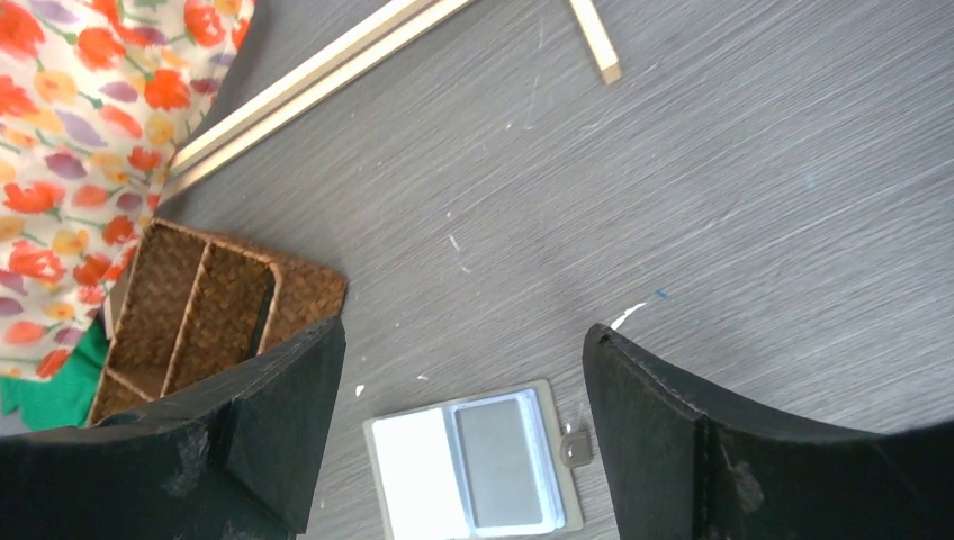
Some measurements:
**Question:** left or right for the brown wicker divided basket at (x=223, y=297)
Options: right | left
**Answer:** left

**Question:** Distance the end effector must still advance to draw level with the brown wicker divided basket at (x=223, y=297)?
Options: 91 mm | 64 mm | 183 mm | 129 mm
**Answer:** 183 mm

